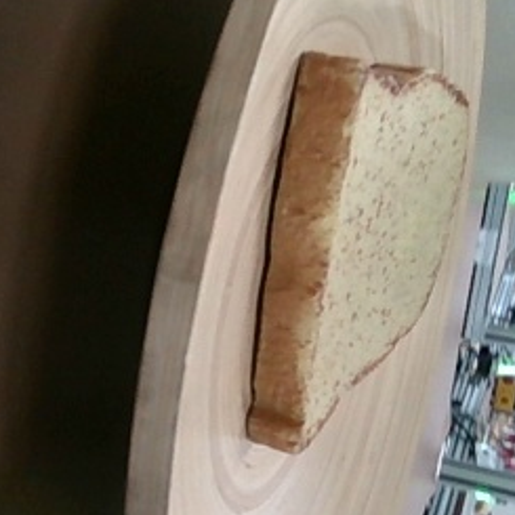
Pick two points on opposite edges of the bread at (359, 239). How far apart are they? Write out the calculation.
Actual span ≈ 10.3 cm
Edges: (325, 425), (392, 66)
Span in the image = √((392 - 325)² + (425 - 66)²) = 365 px
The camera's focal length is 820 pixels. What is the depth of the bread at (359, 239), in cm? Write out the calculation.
Depth = focal length × actual span / span in the image = 820 × 10.3 / 365 = 23.1 cm
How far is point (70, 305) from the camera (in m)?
0.17
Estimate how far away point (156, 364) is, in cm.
13.4
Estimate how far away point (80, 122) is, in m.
0.15
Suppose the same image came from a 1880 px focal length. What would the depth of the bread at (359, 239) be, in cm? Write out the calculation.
Depth = focal length × actual span / span in the image = 1880 × 10.3 / 365 = 53.1 cm
